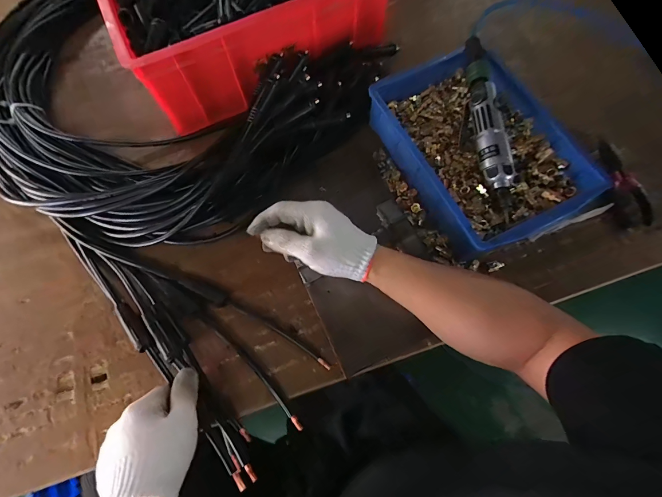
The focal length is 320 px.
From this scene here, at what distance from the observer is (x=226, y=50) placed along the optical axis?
45.2cm

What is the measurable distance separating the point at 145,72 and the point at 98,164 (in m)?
0.185

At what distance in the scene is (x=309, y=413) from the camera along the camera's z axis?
21.03 inches

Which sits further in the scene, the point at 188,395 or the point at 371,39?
the point at 371,39

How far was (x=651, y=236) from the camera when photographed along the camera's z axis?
0.491 meters

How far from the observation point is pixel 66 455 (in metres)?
0.391

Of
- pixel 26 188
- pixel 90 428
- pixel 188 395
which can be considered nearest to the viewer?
pixel 188 395

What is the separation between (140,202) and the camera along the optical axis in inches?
18.66

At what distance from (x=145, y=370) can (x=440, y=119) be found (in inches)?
22.03

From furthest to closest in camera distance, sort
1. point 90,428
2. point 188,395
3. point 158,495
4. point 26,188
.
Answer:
point 26,188 > point 90,428 > point 188,395 > point 158,495

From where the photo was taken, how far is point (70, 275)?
1.533ft

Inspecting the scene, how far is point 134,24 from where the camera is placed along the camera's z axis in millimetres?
453

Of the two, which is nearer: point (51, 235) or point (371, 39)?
point (51, 235)

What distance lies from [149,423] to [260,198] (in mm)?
305

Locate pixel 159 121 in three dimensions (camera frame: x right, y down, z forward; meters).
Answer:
(-0.323, -0.239, 0.601)

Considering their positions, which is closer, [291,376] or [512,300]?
[512,300]

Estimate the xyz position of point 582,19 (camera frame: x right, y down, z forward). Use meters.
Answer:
(0.338, -0.307, 0.429)

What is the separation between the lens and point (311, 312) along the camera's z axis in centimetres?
44.3

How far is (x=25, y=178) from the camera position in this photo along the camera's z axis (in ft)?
1.609

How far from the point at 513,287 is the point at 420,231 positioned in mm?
142

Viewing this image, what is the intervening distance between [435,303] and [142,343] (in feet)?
1.183

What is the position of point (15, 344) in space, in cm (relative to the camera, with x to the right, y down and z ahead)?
(-43.3, 13.2, 43.7)

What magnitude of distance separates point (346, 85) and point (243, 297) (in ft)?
1.239
